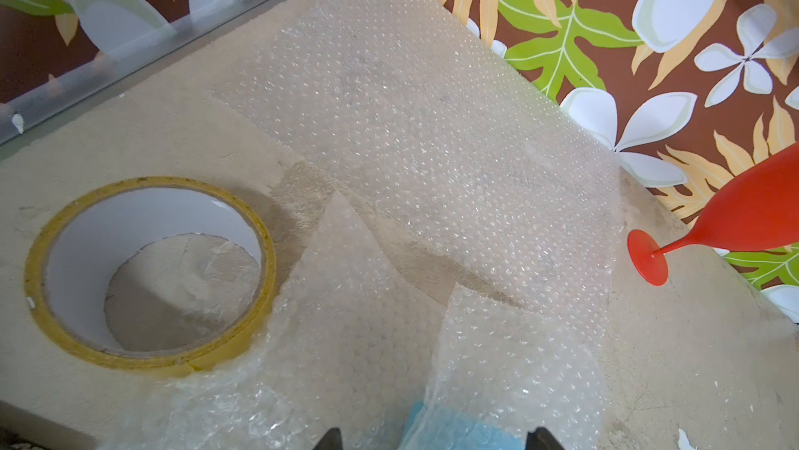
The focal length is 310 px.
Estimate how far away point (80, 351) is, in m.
0.121
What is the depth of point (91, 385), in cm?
15.3
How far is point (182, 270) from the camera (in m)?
0.183
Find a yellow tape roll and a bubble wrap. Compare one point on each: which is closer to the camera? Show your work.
Yellow tape roll: at (102, 205), depth: about 14.0 cm
Bubble wrap: at (374, 87), depth: about 30.2 cm
Compare the depths: 14.0 < 30.2
Answer: yellow tape roll
